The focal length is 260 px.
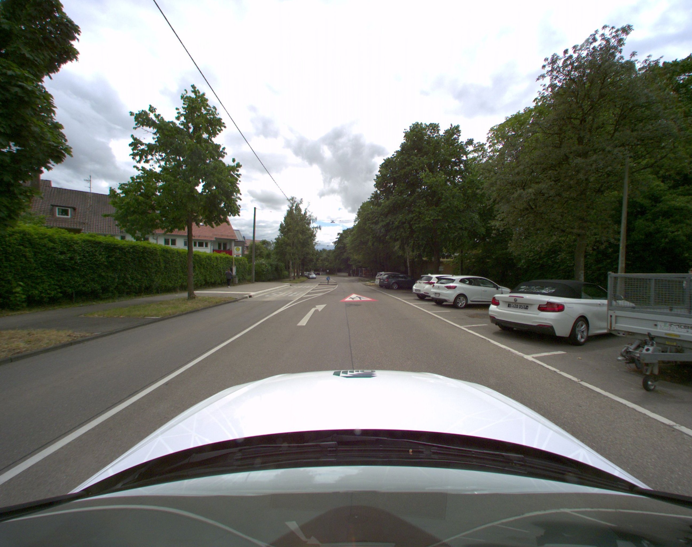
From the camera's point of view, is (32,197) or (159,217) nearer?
(32,197)

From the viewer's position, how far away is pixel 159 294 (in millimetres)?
15336

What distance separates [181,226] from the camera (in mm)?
11502

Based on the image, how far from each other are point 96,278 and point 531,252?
81.2 feet

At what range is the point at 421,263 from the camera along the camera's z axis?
5254 centimetres

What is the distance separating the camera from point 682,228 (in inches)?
416

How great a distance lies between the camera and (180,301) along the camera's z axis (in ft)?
39.9

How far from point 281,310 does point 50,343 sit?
6218 mm

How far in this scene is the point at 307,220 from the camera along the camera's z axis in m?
46.3

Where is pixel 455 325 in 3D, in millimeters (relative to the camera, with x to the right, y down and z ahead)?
(3042, 1530, 7532)

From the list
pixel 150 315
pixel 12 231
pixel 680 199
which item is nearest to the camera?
pixel 12 231

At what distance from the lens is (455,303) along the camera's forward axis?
1125 cm

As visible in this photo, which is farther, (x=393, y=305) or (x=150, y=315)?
(x=393, y=305)

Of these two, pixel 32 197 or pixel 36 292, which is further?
pixel 36 292

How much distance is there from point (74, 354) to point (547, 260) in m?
22.1

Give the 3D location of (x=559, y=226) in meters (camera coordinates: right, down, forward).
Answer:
(8.79, -1.89, 10.89)

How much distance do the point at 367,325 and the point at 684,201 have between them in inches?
576

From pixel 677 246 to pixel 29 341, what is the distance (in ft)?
70.7

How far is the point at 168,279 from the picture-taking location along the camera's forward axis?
16451 mm

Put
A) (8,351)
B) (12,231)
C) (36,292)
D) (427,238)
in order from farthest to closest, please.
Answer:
1. (427,238)
2. (36,292)
3. (12,231)
4. (8,351)

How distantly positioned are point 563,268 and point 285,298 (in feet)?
57.0

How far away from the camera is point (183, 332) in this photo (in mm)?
6804

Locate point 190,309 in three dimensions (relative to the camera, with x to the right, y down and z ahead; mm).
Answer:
(-6405, 1460, 10328)
